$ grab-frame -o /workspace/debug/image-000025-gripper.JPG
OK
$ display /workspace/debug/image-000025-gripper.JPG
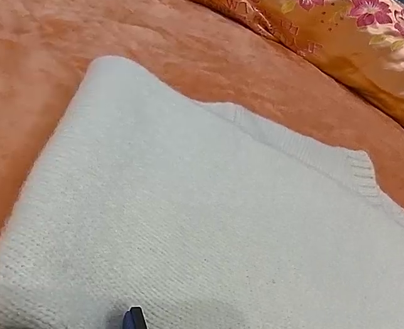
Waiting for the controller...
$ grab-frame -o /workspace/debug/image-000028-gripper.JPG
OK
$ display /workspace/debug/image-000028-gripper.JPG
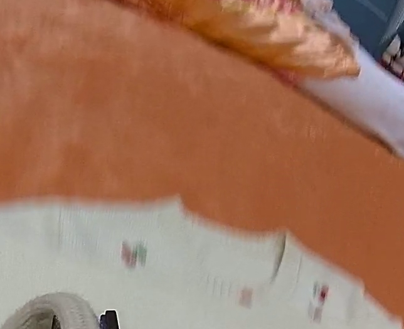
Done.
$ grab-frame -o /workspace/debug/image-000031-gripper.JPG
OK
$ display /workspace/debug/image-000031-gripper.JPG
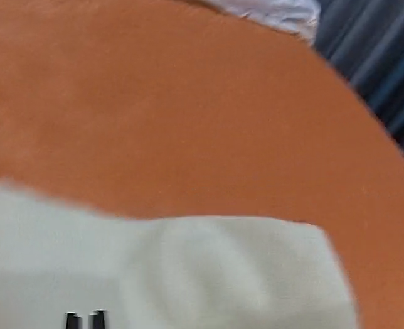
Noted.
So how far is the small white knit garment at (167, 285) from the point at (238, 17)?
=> around 98 cm
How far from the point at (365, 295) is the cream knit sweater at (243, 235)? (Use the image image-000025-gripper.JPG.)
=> around 7 cm
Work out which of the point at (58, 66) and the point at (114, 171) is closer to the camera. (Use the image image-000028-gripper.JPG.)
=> the point at (114, 171)
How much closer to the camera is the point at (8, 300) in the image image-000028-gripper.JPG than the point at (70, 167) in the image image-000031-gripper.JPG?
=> 12 cm
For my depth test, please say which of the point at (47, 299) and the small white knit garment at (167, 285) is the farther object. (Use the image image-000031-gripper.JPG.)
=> the small white knit garment at (167, 285)
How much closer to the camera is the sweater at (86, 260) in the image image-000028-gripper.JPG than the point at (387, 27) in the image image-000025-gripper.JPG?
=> 30 cm
